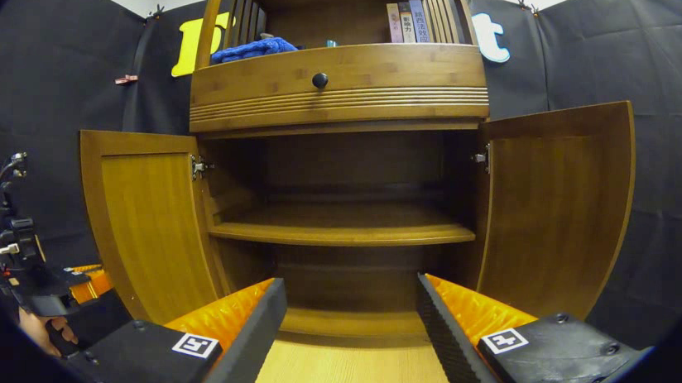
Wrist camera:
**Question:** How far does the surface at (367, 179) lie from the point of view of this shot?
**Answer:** It's roughly 82.5 cm from the lens.

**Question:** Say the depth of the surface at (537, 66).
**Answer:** Roughly 82.3 cm from the viewpoint.

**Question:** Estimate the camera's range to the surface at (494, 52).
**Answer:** 80.9 cm or so.

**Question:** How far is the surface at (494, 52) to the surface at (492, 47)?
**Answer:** Somewhere around 2.7 cm.

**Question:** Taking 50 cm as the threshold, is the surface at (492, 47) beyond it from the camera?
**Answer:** yes

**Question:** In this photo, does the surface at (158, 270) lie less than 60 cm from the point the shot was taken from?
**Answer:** yes

